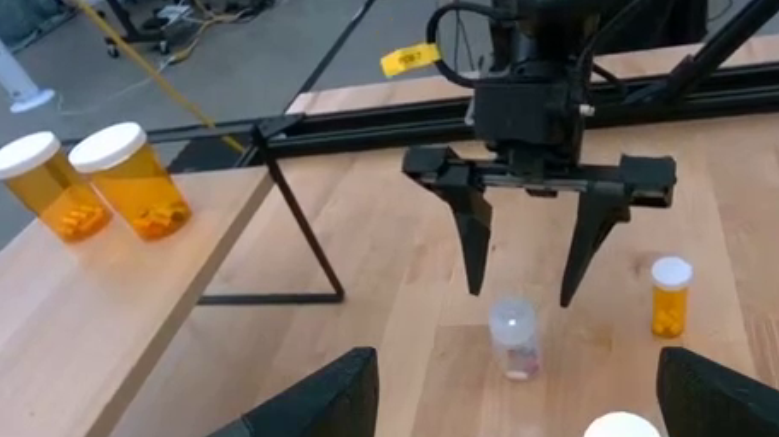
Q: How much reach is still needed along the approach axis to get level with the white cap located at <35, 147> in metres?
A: 0.269
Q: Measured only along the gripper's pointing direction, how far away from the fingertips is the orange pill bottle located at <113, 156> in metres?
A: 0.237
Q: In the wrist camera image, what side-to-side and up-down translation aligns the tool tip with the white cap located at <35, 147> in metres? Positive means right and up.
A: (-0.294, 0.014)
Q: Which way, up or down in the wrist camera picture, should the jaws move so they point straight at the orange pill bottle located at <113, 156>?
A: up
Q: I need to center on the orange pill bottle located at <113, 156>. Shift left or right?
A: left
